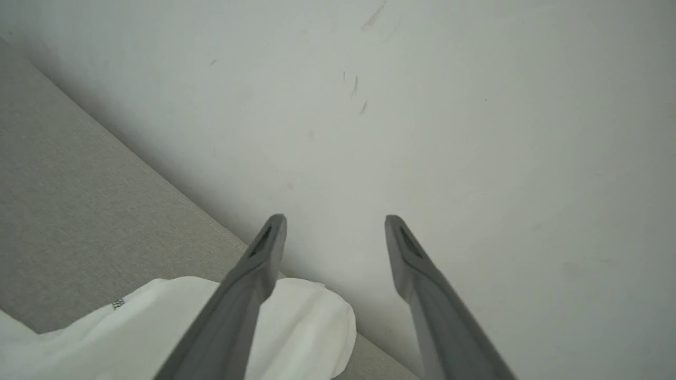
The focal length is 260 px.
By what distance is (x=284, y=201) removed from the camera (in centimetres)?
35.6

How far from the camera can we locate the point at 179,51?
29.2 centimetres

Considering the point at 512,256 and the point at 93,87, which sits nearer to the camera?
the point at 512,256

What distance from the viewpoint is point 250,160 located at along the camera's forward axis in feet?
1.113

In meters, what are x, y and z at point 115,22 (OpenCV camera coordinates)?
(-0.274, -0.209, 0.308)

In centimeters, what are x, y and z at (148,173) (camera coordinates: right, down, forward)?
(-24.3, -2.1, 33.2)

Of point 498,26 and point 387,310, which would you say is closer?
point 498,26

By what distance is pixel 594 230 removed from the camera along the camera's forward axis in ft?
0.683

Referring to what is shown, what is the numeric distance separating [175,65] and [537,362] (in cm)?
58.5

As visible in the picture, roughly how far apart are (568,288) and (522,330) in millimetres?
88

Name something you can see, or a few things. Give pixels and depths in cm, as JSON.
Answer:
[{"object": "wall", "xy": [475, 132], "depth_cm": 20.8}]

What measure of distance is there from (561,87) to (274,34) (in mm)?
230

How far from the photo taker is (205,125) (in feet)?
1.117

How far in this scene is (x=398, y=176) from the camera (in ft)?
0.853

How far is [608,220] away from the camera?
20.0cm

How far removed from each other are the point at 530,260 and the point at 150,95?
1.652ft

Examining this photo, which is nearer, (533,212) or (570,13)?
(570,13)

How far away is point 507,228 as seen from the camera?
241 millimetres
